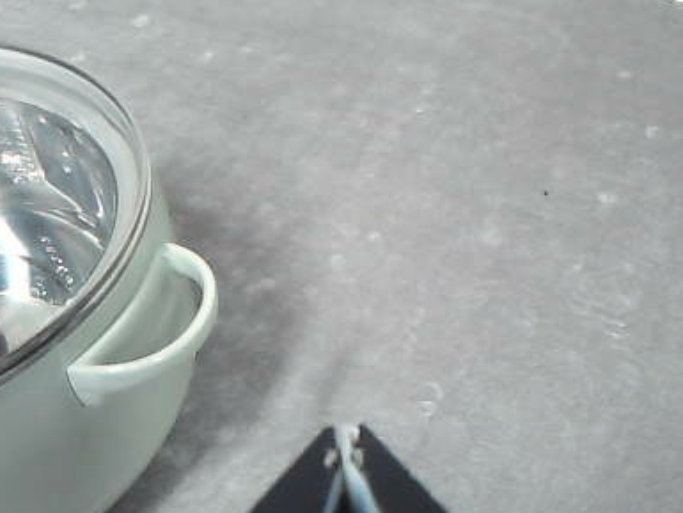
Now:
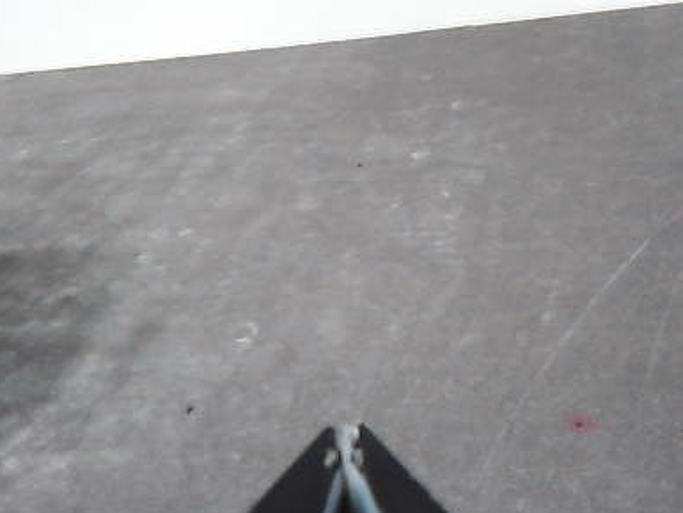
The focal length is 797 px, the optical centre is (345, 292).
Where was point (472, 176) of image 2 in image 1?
[656, 251]
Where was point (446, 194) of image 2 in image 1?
[628, 267]
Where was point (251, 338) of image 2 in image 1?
[435, 403]
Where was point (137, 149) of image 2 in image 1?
[323, 92]
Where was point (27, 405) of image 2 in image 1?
[242, 421]
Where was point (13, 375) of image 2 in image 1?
[226, 379]
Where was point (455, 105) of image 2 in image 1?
[649, 132]
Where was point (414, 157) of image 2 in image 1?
[601, 200]
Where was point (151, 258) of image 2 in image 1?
[343, 263]
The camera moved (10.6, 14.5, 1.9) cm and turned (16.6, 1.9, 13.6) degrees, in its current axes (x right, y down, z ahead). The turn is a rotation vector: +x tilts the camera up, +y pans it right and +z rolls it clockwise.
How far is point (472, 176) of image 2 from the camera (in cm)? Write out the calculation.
In image 1: (656, 251)
Lens distortion: small
Corrected for the turn = (656, 251) rotated by (-16.6, -1.9, -13.6) degrees = (639, 412)
Parallax in y = 412 - 176 = 236 px
Pixels from centre = 412 - 292 = 120 px
Depth = (focal length × move down - pixels from centre × move ahead) / parallax = (797 × 14.5 - 120 × 1.9) / 236 = (11556.5 - 228) / 236 = 11328.5 / 236 = 48.0 cm
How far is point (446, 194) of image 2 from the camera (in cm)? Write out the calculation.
In image 1: (628, 267)
Lens distortion: small
Corrected for the turn = (628, 267) rotated by (-16.6, -1.9, -13.6) degrees = (618, 434)
Parallax in y = 434 - 194 = 240 px
Pixels from centre = 434 - 292 = 142 px
Depth = (focal length × move down - pixels from centre × move ahead) / parallax = (797 × 14.5 - 142 × 1.9) / 240 = (11556.5 - 269.8) / 240 = 11286.7 / 240 = 47.0 cm
